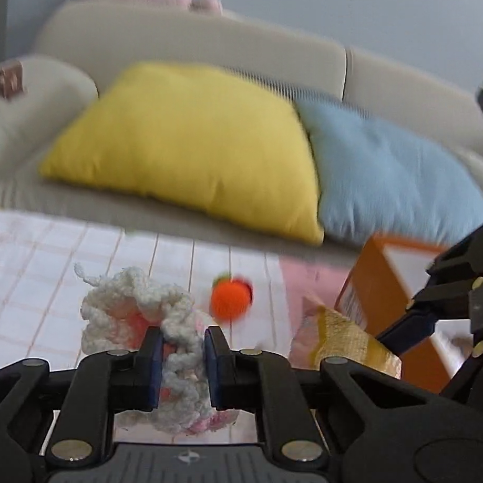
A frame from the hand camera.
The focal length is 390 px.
To move the orange box at [389, 272] toward the frame edge it is already nearest, should the wrist yaw right or left?
Left.
If this photo were rotated 180 degrees, would the orange box at [389, 272] end up left of centre?
Yes.
